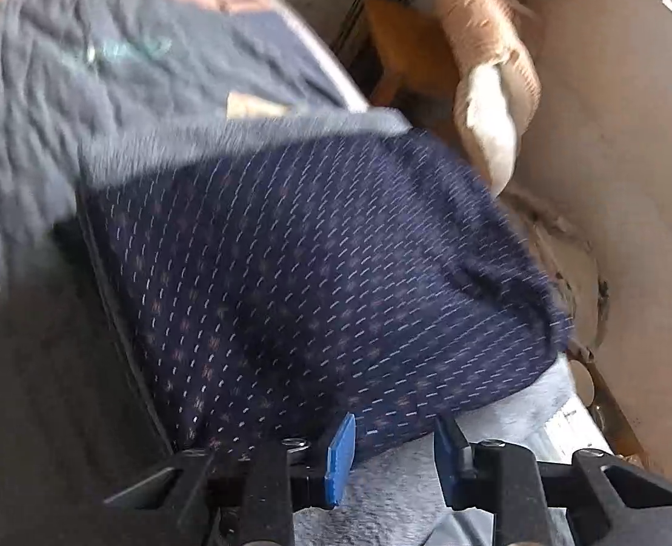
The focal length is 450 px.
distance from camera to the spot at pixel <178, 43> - 62 cm
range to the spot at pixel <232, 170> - 26 cm
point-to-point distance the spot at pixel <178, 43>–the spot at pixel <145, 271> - 57 cm
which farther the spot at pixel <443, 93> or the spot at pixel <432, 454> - the spot at pixel <443, 93>
